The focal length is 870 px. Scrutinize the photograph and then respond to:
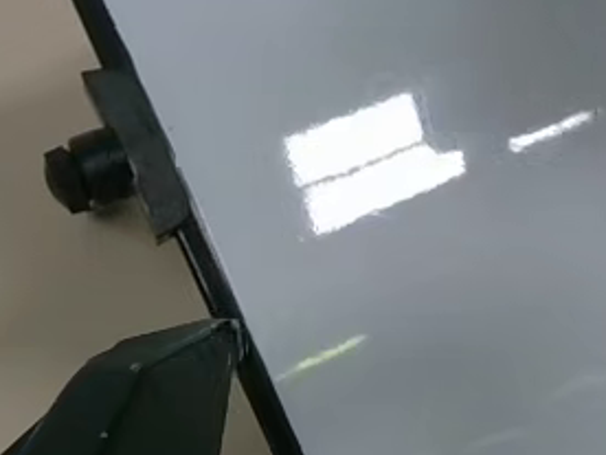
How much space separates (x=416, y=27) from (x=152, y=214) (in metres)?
0.067

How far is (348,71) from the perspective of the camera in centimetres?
17.8

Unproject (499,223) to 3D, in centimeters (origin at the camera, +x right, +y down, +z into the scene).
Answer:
(4.1, -0.1, 17.7)

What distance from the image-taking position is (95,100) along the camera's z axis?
167 millimetres

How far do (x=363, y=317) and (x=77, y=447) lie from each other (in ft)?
0.336

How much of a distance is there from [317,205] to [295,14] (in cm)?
3.9

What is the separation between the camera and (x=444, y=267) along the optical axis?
0.570ft

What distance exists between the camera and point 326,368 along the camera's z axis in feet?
0.546

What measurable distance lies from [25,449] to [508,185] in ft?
0.419

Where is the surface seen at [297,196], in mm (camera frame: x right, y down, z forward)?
(-1, -6, 172)

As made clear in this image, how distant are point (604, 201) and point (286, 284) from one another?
0.072 meters

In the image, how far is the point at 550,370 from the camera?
17.3 cm

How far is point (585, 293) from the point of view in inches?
6.98

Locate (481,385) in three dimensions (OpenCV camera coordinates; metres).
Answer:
(0.036, 0.032, 0.170)

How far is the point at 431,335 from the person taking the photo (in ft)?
0.560

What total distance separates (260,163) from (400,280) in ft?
0.116

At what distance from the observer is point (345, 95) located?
0.177m

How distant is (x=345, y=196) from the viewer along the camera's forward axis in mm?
173
